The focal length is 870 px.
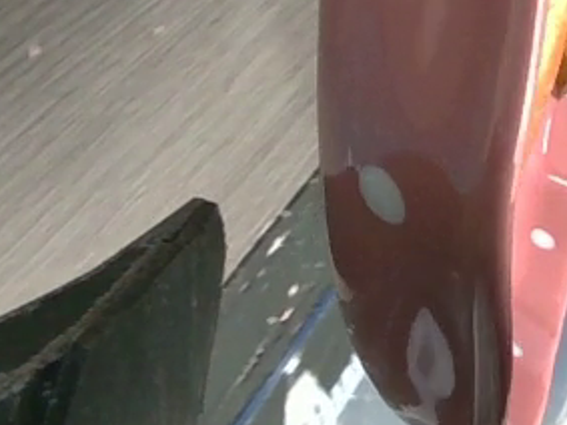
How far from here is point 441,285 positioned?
0.11 meters

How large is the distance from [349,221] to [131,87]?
0.632 feet

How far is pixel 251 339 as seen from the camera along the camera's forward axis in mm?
380

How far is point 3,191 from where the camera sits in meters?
0.26

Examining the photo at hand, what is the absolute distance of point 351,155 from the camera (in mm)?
108

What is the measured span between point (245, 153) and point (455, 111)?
0.844 feet

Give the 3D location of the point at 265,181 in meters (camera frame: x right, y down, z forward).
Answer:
(-0.006, -0.013, 0.365)

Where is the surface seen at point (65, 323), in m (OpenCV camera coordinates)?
(-0.021, 0.011, 0.094)

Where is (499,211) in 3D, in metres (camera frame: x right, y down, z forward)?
(0.024, 0.000, 0.095)

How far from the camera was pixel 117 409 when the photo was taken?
0.09 metres

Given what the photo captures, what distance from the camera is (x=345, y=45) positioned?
102 millimetres

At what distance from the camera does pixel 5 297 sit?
10.75 inches

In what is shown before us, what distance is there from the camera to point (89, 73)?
0.28m

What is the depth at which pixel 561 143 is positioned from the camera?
21.3cm

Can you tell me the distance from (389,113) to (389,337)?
33 millimetres
